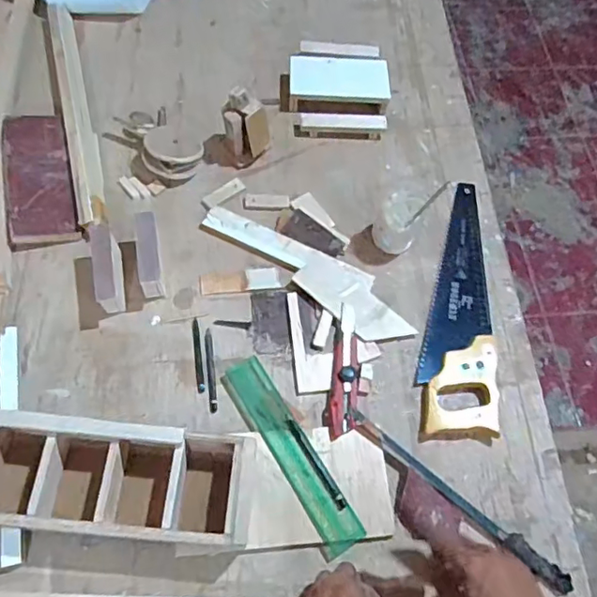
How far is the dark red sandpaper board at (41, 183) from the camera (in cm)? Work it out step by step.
Edge pixels: (24, 115), (46, 245)
Actual size parallel to the image plane ≈ 19.3 cm
Size in pixels = √((46 - 24)² + (245 - 115)²) = 132 px
Focal length ≈ 560 px
Distance from the camera = focal length × actual size / size in pixels = 560 × 19.3 / 132 = 81.9 cm
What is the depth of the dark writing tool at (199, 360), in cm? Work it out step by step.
Edge pixels: (194, 317), (201, 393)
Actual size parallel to the image plane ≈ 9.9 cm
Size in pixels = √((201 - 194)² + (393 - 317)²) = 76 px
Distance from the camera = focal length × actual size / size in pixels = 560 × 9.9 / 76 = 72.9 cm
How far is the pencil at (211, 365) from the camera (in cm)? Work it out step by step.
Edge pixels: (208, 328), (214, 413)
Actual size parallel to the image plane ≈ 11.1 cm
Size in pixels = √((214 - 208)² + (413 - 328)²) = 85 px
Distance from the camera = focal length × actual size / size in pixels = 560 × 11.1 / 85 = 73.1 cm
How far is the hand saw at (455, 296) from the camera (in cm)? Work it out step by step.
Edge pixels: (458, 182), (470, 436)
Actual size parallel to the image plane ≈ 35.6 cm
Size in pixels = √((470 - 458)² + (436 - 182)²) = 254 px
Distance from the camera = focal length × actual size / size in pixels = 560 × 35.6 / 254 = 78.5 cm
